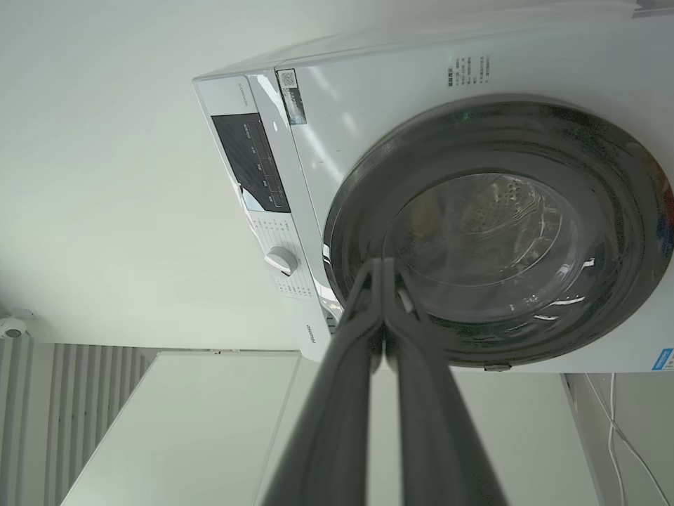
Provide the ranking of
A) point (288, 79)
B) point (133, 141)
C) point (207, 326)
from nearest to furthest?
point (288, 79) < point (133, 141) < point (207, 326)

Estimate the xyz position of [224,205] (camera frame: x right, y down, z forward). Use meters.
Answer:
(-0.407, -0.174, 1.315)

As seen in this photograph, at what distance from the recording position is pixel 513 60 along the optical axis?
35.7 cm

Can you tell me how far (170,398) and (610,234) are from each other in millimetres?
1865

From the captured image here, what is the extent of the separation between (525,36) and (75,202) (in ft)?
5.448

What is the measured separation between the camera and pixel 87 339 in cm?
207.0

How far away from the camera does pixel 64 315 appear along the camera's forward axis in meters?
1.967

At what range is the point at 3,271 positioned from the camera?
1.838 meters

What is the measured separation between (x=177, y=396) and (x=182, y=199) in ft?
3.174

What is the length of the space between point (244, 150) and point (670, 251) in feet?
1.977

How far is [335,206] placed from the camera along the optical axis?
0.471 m

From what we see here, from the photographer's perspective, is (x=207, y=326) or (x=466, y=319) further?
(x=207, y=326)

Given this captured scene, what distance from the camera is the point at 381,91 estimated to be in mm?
408

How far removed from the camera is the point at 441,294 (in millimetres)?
620

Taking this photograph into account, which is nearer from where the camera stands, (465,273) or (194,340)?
(465,273)

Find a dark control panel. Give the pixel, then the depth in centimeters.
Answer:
(250, 162), 51.9 centimeters

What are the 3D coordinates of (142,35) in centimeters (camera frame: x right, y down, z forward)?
(-54.4, -60.9, 101.0)

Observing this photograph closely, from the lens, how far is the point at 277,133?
47.2 cm

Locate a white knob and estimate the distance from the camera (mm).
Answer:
(280, 259), 603 mm
